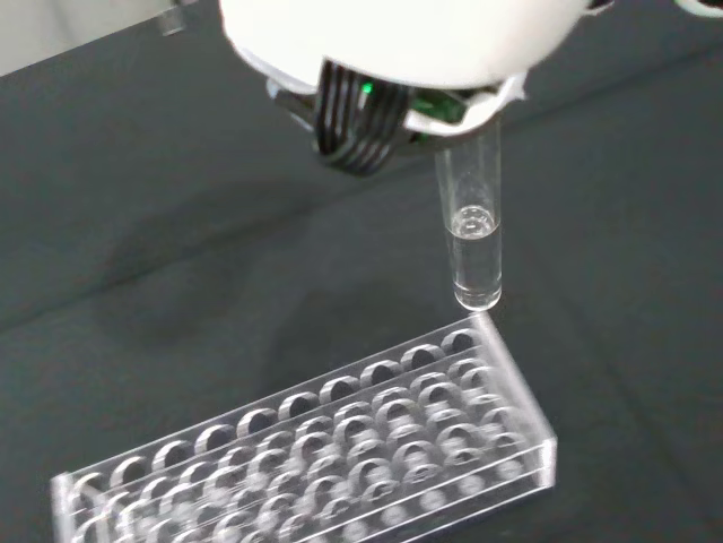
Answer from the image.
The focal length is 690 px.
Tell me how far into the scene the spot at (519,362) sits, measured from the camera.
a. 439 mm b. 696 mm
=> a
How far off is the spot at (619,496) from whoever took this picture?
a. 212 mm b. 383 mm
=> b
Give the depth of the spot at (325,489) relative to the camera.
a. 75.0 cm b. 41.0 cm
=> b
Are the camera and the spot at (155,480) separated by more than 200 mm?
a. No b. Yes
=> b
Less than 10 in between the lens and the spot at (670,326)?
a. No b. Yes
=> a
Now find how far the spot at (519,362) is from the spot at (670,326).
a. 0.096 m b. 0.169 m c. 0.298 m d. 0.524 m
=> a
